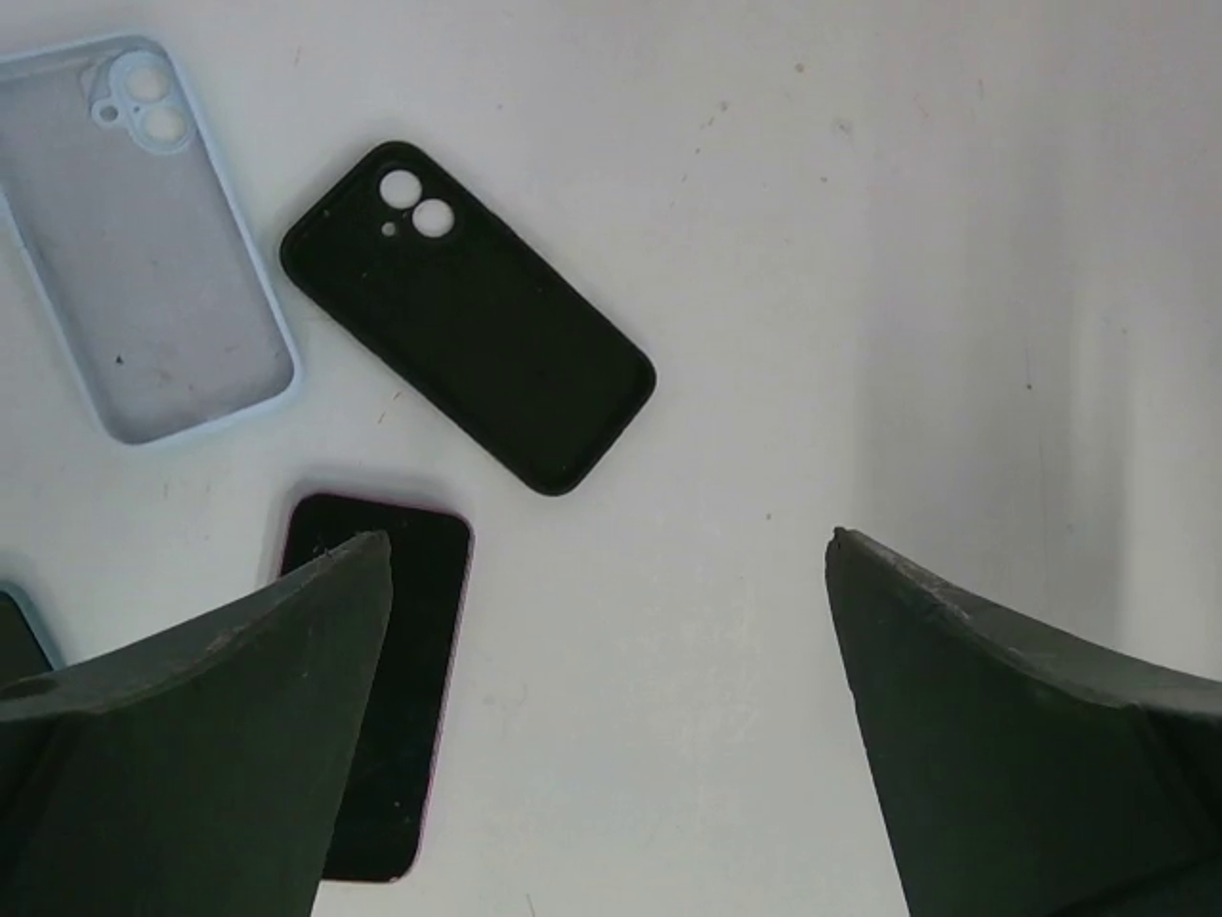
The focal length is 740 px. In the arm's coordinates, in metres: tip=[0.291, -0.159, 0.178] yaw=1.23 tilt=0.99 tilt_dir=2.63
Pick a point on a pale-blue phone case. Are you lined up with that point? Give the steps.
Pale-blue phone case: pixel (144, 237)
Spot straight below the gripper: (508, 531)
Error right in the image ≈ -0.140 m
Error up in the image ≈ 0.111 m
Image right, in the arm's axes = (cos(yaw), sin(yaw)) = (cos(1.23), sin(1.23)) = (0.334, 0.942)
Image up, in the arm's axes = (-sin(yaw), cos(yaw)) = (-0.942, 0.334)
Move = error right × image right + error up × image up = -0.140 × (0.334, 0.942) + 0.111 × (-0.942, 0.334) = (-0.151, -0.095) m
Goal = tip + move = (0.291, -0.159) + (-0.151, -0.095) = (0.140, -0.254) m
Length of the move = √((-0.151)² + (-0.095)²) = 0.178 m
Lined up (within 0.02 m)? 0.178 ≥ 0.02, so no
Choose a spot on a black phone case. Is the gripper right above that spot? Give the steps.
Black phone case: pixel (468, 316)
Spot straight below the gripper: (508, 531)
Error right in the image ≈ -0.017 m
Error up in the image ≈ 0.088 m
Image right, in the arm's axes = (cos(yaw), sin(yaw)) = (cos(1.23), sin(1.23)) = (0.334, 0.942)
Image up, in the arm's axes = (-sin(yaw), cos(yaw)) = (-0.942, 0.334)
Move = error right × image right + error up × image up = -0.017 × (0.334, 0.942) + 0.088 × (-0.942, 0.334) = (-0.089, 0.013) m
Goal = tip + move = (0.291, -0.159) + (-0.089, 0.013) = (0.202, -0.146) m
Length of the move = √((-0.089)² + 0.013²) = 0.090 m
Lined up (within 0.02 m)? 0.090 ≥ 0.02, so no
